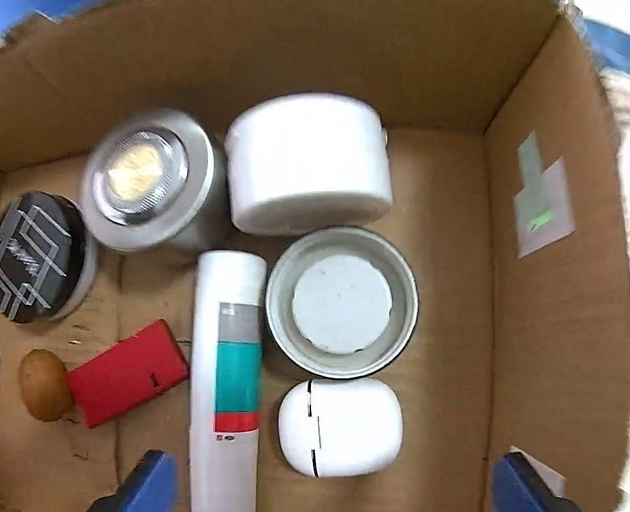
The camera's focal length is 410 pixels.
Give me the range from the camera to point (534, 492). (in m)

0.074 m.

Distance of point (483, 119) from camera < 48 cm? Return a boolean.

True

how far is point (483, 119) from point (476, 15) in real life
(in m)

0.078 m.

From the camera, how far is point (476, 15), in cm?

12.6 cm.

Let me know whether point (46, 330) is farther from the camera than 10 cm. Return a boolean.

True

